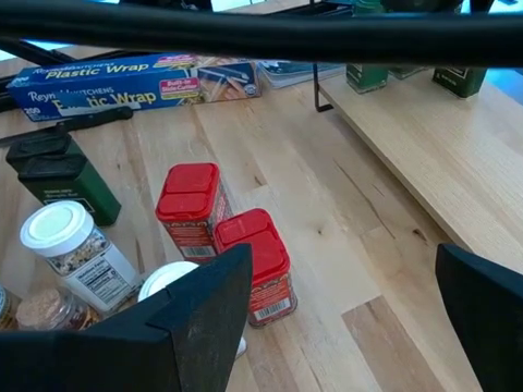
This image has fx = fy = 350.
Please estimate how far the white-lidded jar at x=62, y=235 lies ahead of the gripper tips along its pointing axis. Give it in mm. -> 130 mm
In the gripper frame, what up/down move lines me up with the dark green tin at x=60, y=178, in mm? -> Down 43 mm
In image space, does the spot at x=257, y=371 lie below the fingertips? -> Yes
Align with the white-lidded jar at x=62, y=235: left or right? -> Left
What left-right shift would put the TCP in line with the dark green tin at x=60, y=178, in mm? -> Left 251 mm
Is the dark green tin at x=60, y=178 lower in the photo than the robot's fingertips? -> No
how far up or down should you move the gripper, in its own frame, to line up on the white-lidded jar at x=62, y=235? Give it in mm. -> Down 58 mm
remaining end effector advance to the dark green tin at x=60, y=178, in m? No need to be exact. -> 0.22 m
